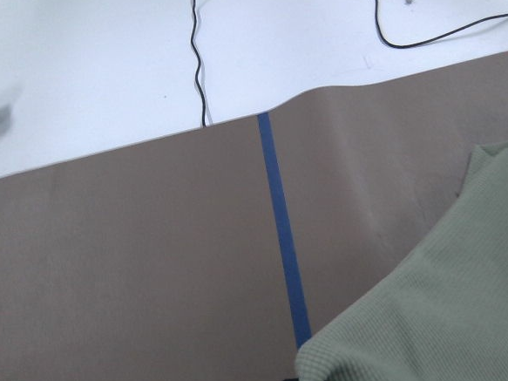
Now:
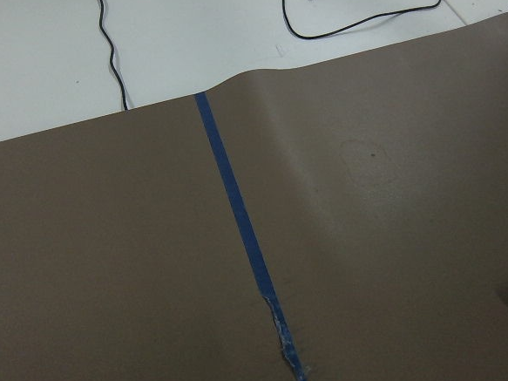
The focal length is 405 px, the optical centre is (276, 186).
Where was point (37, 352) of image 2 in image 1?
out of view
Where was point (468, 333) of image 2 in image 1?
out of view
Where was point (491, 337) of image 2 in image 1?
out of view
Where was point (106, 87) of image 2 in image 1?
[189, 103]
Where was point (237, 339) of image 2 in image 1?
out of view
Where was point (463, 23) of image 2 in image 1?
out of view
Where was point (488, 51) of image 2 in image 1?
out of view
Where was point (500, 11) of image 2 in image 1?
out of view
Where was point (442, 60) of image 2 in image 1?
out of view
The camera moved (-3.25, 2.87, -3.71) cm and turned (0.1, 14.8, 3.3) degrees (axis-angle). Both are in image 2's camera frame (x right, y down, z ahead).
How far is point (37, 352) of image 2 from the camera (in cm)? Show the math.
Match in image 1: out of view, so can't triangulate
Depth by eye ≈ 26.0 cm
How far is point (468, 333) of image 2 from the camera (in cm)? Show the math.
Match in image 1: out of view, so can't triangulate
Depth by eye ≈ 26.7 cm
